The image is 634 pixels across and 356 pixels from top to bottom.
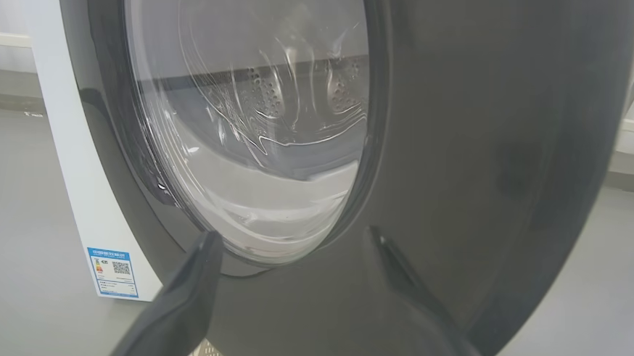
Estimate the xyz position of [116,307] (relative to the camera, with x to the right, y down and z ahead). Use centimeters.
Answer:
(-36.7, 23.7, 62.1)

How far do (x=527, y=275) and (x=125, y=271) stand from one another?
61.2 cm

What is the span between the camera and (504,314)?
5.17 inches

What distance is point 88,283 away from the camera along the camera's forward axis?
0.655 metres

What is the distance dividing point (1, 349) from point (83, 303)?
0.133m

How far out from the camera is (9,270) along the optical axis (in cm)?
65.3

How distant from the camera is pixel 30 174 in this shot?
3.124ft

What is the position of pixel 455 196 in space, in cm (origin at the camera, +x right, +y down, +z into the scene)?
(5.1, 0.7, 13.2)

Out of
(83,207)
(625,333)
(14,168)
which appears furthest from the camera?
(14,168)

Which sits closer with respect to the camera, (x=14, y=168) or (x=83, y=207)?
(x=83, y=207)

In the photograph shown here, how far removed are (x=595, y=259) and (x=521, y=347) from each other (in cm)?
49.2

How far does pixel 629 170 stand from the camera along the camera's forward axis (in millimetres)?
1440

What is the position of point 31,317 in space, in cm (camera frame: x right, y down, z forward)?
(-49.8, 24.3, 57.6)

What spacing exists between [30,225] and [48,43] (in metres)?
0.576

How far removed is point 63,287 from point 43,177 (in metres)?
0.467

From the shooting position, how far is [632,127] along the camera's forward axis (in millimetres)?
1486

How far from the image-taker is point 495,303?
13.2cm

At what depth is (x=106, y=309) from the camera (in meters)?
0.611

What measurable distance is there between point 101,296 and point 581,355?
937mm

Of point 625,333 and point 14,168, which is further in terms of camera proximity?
point 14,168

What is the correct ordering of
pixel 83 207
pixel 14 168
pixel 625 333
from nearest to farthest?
pixel 83 207
pixel 625 333
pixel 14 168

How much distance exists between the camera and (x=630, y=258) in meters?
1.005
